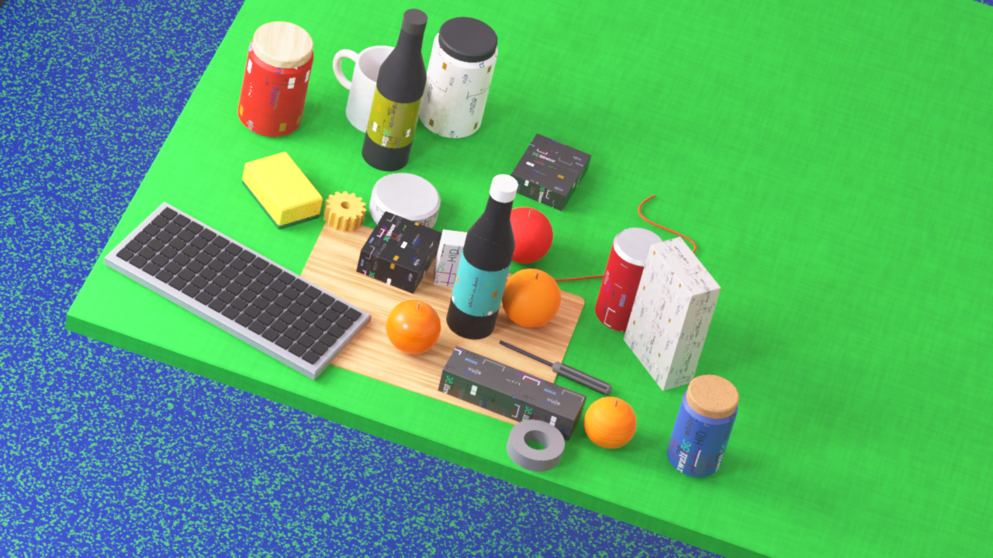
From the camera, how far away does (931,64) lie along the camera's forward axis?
5.411 metres

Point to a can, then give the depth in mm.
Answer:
[406,198], 4974 mm

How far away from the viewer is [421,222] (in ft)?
16.283

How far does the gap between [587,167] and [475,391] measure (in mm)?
466

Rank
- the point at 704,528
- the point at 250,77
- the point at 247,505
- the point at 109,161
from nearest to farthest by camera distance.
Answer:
1. the point at 704,528
2. the point at 250,77
3. the point at 247,505
4. the point at 109,161

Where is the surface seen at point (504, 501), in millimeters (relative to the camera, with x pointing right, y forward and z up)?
(12, 5793, -320)

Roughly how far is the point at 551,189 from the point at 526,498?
87.1 centimetres

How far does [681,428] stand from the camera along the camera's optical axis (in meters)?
4.727

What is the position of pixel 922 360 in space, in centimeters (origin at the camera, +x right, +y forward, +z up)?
(52.7, 498.5, -10.1)

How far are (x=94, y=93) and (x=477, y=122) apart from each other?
1295mm

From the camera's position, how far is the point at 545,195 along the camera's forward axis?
199.04 inches

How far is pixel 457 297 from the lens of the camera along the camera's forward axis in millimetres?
4835

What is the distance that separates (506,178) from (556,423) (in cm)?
29.5

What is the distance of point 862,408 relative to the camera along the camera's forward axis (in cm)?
490.5

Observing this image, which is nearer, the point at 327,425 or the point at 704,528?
the point at 704,528

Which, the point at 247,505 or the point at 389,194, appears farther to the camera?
the point at 247,505

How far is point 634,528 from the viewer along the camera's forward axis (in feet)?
19.032

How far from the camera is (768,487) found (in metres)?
4.776
